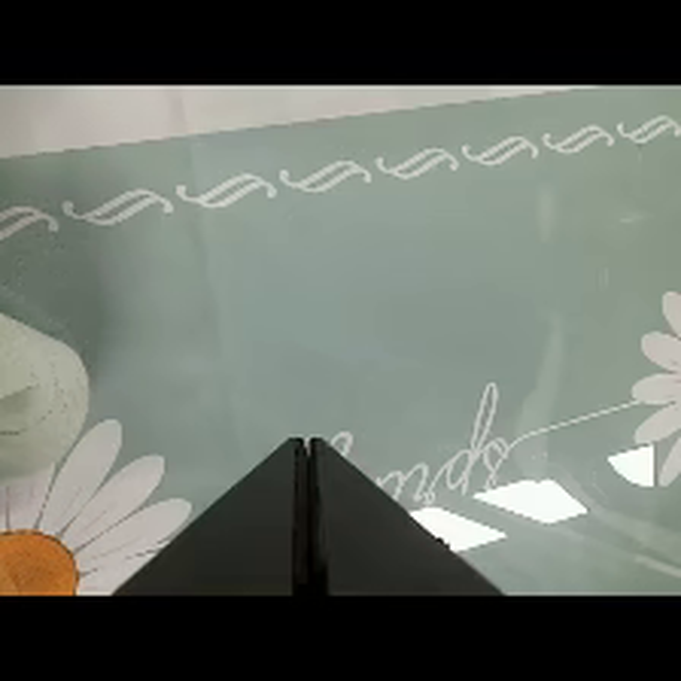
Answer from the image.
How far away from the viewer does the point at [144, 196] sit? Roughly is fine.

228 mm.

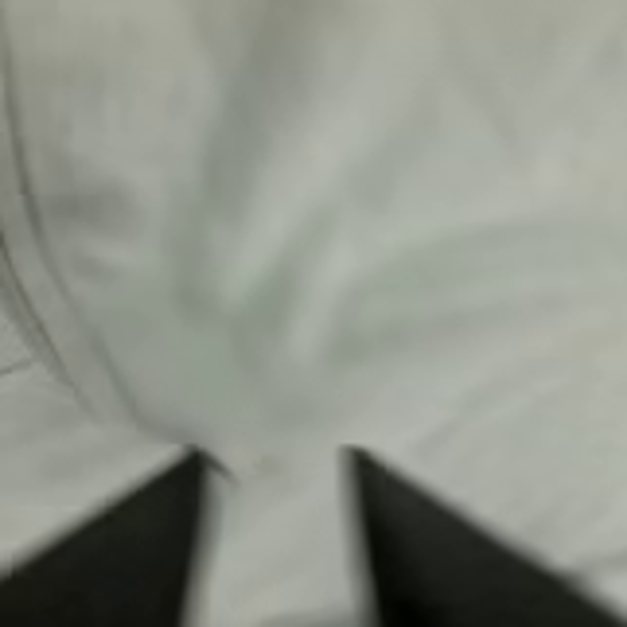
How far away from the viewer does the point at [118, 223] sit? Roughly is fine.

200 mm.

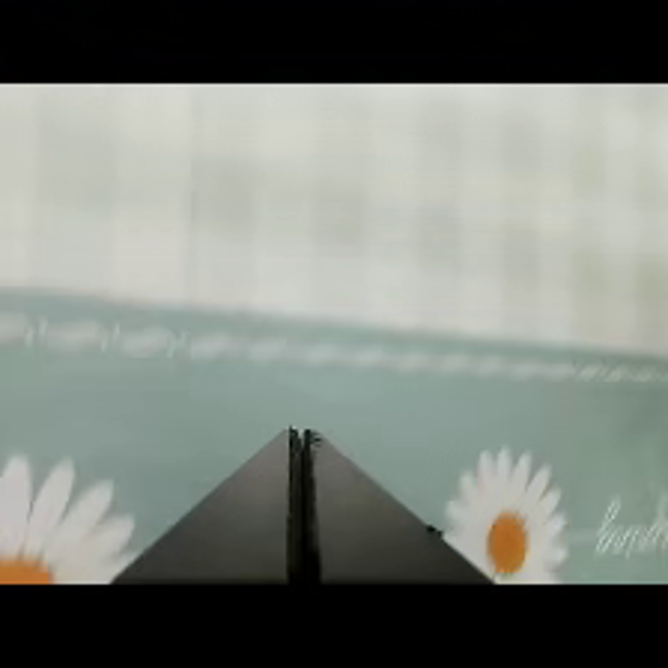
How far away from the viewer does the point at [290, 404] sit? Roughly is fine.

397 mm.

